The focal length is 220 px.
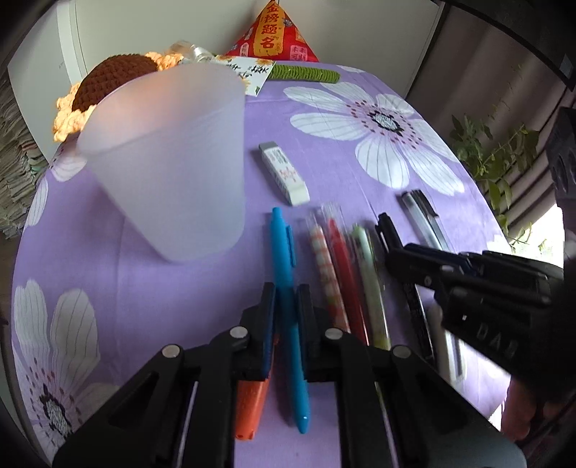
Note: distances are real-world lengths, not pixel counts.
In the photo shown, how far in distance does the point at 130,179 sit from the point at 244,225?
9.2 centimetres

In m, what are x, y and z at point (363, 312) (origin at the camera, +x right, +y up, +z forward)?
(0.046, -0.048, 0.126)

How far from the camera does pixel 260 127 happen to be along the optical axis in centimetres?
20.3

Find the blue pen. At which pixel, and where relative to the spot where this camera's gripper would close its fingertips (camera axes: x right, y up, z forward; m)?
(284, 259), offset (-0.003, 0.020, 0.001)

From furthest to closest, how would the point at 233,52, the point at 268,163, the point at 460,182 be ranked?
the point at 233,52 → the point at 460,182 → the point at 268,163

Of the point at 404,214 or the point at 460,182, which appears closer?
the point at 404,214

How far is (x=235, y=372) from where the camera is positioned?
0.215 ft

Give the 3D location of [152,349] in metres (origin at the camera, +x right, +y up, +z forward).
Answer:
(-0.082, -0.068, 0.099)

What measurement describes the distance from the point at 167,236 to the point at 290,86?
0.272 m

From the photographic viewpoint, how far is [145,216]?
8.1cm

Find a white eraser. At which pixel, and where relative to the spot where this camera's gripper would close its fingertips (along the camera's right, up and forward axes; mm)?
[284, 173], offset (-4, 81, 32)

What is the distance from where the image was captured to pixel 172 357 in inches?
2.44

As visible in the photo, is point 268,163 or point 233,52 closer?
point 268,163

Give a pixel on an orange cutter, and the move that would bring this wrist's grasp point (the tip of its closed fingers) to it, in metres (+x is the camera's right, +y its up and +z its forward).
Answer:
(250,406), offset (-0.020, -0.053, -0.044)

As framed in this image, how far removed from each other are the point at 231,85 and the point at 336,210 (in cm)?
11.3

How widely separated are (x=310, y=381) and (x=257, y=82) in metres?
0.278

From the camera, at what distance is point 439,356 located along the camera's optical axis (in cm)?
10.6

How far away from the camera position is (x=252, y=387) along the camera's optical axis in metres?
0.093

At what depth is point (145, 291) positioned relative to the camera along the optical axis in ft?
0.379

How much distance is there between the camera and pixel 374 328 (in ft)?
0.391

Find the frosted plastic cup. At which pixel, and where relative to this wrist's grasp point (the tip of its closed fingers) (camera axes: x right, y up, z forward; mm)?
(173,161), offset (-38, 59, -68)
